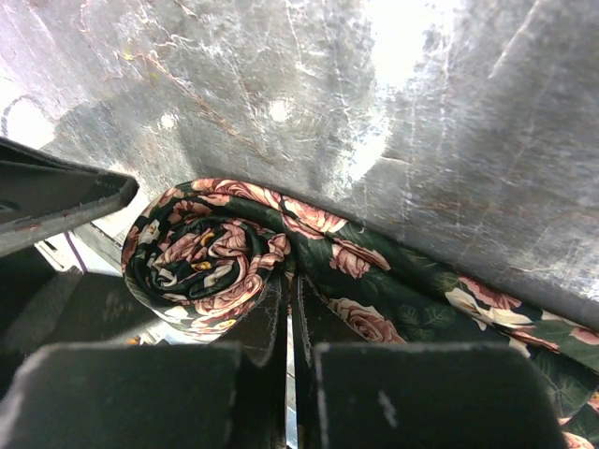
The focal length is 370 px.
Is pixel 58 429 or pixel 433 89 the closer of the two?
pixel 58 429

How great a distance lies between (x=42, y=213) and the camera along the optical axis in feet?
0.382

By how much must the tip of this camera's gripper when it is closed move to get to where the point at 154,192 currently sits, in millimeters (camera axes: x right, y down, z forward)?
(-75, -39, 48)

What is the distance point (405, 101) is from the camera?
7.1cm

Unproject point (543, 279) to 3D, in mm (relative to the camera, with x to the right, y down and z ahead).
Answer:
(55, 12, 80)

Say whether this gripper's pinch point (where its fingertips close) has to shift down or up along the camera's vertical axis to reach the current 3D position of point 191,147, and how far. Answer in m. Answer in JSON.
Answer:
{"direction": "up", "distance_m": 0.050}

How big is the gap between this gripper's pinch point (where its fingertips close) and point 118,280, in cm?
10.0

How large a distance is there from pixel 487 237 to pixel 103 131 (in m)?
0.179

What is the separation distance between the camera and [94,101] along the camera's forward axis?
0.533ft

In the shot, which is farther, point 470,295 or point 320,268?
point 320,268

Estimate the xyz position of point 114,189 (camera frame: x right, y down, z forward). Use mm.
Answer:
(-63, -12, 126)

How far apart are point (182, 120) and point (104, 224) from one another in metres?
0.240

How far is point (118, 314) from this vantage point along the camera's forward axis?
175 millimetres

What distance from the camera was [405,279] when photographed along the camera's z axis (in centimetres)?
10.5

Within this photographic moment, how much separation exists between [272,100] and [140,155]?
10.5 cm

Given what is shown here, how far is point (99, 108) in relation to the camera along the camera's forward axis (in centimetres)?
16.5

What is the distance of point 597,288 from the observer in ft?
0.241

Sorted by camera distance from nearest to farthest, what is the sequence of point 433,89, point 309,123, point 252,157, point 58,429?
point 58,429 < point 433,89 < point 309,123 < point 252,157

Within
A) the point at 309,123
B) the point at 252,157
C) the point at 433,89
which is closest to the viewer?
the point at 433,89

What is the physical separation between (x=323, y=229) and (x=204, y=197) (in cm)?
5.1

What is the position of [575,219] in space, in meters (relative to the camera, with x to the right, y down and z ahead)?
(0.051, -0.001, 0.067)

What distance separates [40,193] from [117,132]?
0.192 feet

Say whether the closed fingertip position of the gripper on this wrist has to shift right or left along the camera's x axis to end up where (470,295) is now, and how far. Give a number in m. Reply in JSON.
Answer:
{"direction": "right", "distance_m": 0.046}

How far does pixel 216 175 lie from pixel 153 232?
33 mm

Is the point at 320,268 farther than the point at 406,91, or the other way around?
the point at 320,268

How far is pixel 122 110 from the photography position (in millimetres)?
152

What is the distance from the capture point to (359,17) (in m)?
0.065
